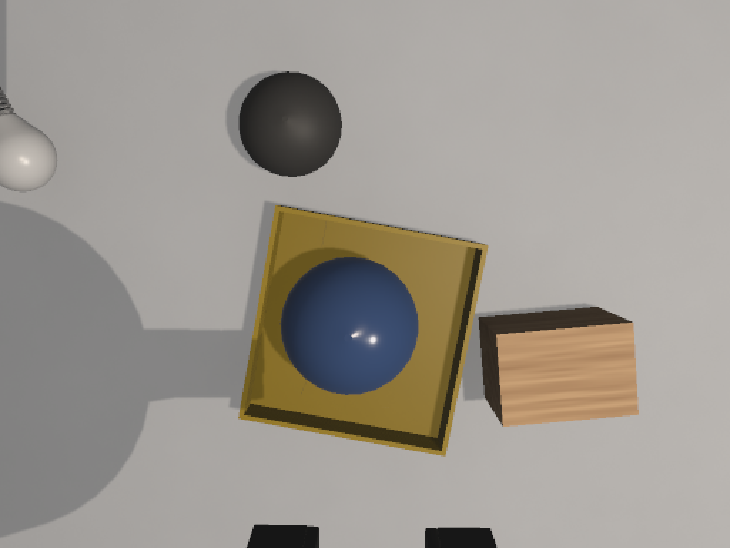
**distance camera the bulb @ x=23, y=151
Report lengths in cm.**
29.3 centimeters.

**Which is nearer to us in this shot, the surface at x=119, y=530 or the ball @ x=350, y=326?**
The ball @ x=350, y=326.

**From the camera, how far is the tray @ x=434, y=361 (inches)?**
12.8 inches.

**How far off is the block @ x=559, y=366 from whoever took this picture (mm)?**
284 millimeters.

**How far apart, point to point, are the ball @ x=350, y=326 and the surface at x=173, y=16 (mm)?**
161 millimeters.

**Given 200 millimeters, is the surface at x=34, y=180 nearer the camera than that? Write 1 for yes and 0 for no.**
0

